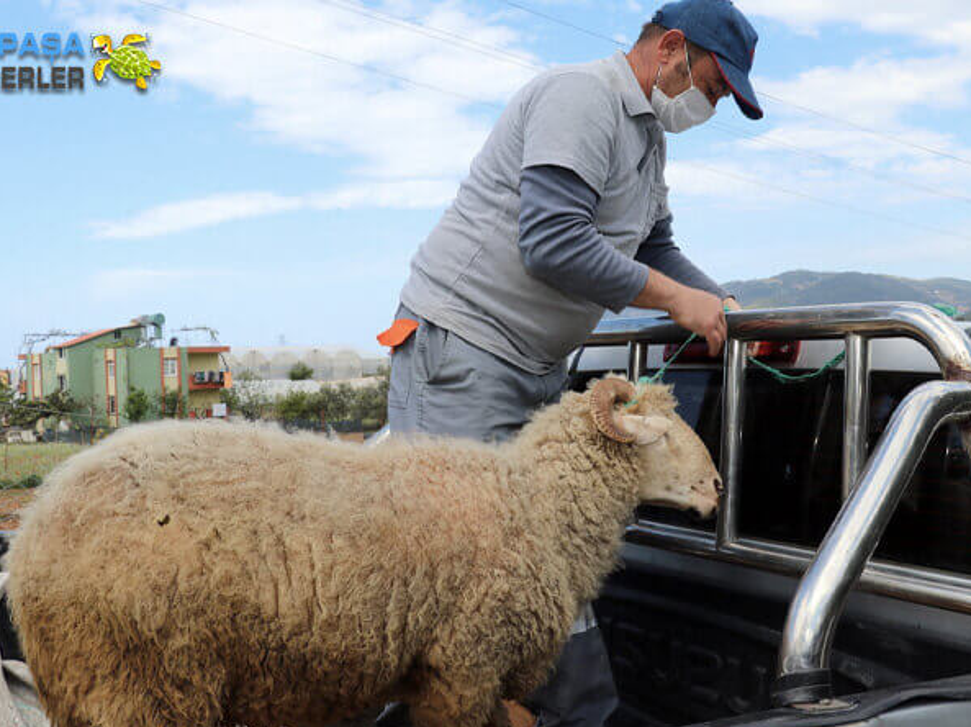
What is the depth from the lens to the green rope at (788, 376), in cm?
262.9
